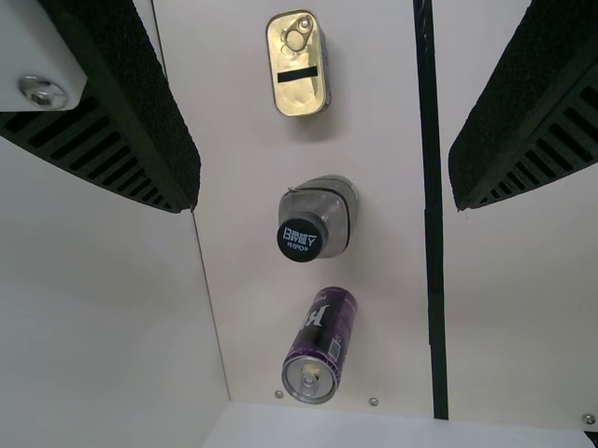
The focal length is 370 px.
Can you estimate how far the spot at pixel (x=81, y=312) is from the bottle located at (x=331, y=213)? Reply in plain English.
About 250 millimeters apart.
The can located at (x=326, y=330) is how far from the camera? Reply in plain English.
I'd say 380 millimeters.
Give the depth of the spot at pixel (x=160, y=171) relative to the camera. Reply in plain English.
86 millimeters.
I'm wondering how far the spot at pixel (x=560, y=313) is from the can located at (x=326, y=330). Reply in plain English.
Roughly 274 millimeters in a straight line.
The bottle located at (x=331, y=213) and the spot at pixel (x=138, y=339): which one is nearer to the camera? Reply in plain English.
Going with the bottle located at (x=331, y=213).
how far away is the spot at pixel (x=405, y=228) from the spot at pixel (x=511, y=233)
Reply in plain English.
Approximately 115 millimeters.
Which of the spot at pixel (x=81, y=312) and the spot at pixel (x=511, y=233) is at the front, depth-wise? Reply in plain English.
The spot at pixel (x=81, y=312) is closest.
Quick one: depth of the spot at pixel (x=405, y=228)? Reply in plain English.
About 437 millimeters.
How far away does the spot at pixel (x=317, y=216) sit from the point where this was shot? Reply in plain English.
302 millimeters or so.
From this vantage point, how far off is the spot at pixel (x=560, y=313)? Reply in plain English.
416 millimeters or so.
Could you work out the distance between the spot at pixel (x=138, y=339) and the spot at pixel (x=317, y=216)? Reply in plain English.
Just about 256 millimeters.
